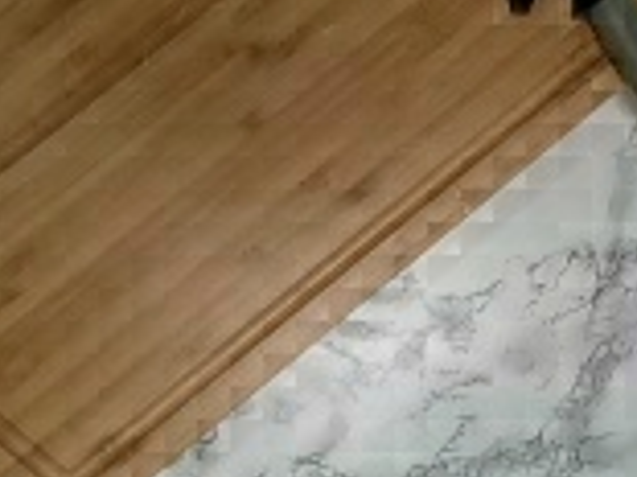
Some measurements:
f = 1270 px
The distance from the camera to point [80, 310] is 0.522 m.
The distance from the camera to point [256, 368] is 0.523 m.
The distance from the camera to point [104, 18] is 0.526 m.
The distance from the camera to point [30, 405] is 0.521 m.
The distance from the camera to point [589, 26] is 0.527 m.
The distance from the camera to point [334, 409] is 0.536 m.
